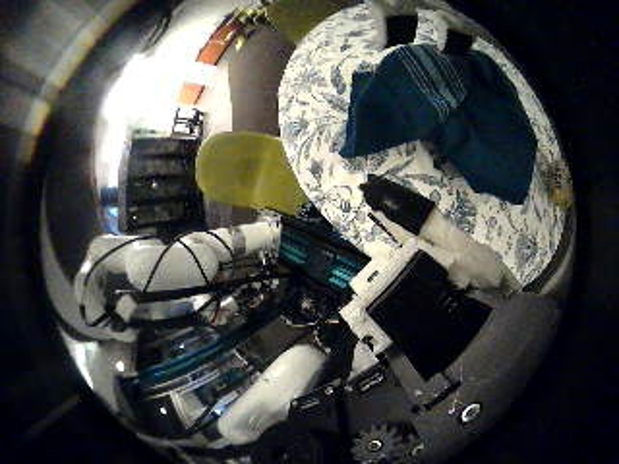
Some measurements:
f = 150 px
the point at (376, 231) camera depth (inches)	10.5
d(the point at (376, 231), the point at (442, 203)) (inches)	5.1
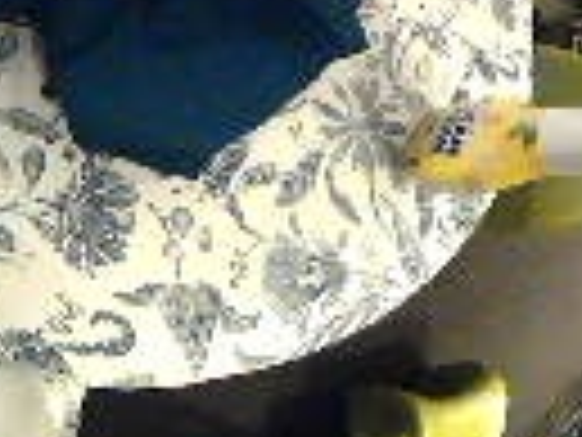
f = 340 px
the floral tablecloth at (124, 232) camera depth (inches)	9.7
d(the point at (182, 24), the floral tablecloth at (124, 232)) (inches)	6.1
